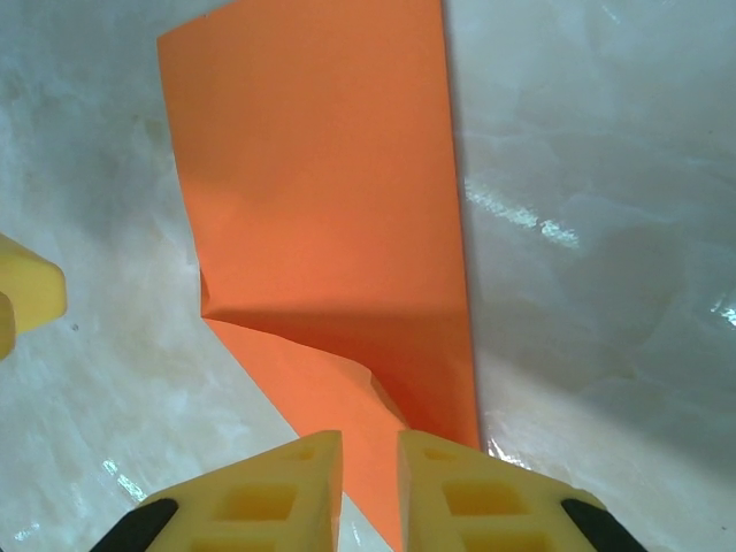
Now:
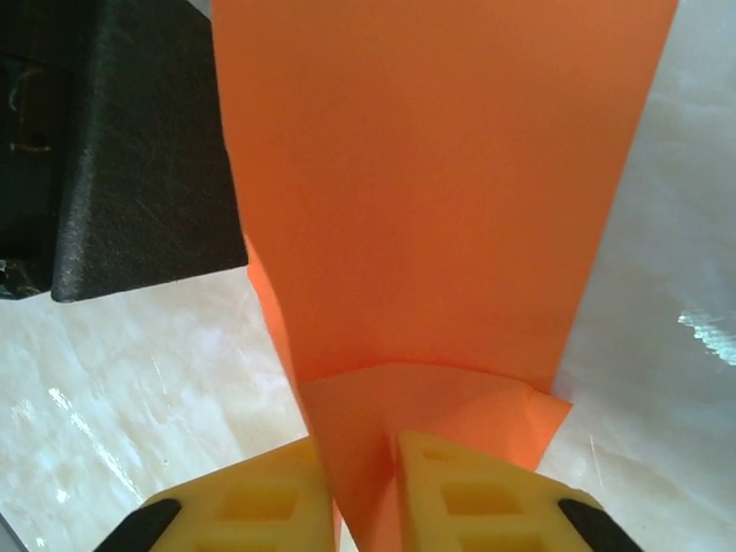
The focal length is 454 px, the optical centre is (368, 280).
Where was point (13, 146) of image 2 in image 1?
out of view
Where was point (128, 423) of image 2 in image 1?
[128, 489]
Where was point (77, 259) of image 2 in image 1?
moved
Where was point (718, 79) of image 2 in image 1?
[509, 113]
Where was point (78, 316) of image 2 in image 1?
[77, 399]
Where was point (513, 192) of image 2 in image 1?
[379, 232]
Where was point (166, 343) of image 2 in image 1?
[147, 410]
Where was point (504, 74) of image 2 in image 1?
[351, 138]
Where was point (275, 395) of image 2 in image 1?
[238, 441]
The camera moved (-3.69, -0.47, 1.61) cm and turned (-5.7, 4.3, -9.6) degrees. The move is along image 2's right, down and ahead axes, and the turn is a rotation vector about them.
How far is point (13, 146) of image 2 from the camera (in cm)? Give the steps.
In image 1: out of view, so can't triangulate
Depth ≈ 7.0 cm
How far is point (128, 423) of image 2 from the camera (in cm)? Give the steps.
In image 1: (128, 489)
Lens distortion: small
With the camera's turn undone = (128, 489) rotated by (5.7, -4.3, 9.6) degrees = (64, 399)
Parallax in x = 64 - 128 = -64 px
Pixels from centre = 64 - 368 = -304 px
Depth = (focal length · move right - pixels from centre · move ahead) / parallax = (454 · (-3.69) - (-304) · 1.61) / (-64) = (-1675.26 - (-489.44)) / (-64) = -1185.82 / (-64) = 18.5 cm
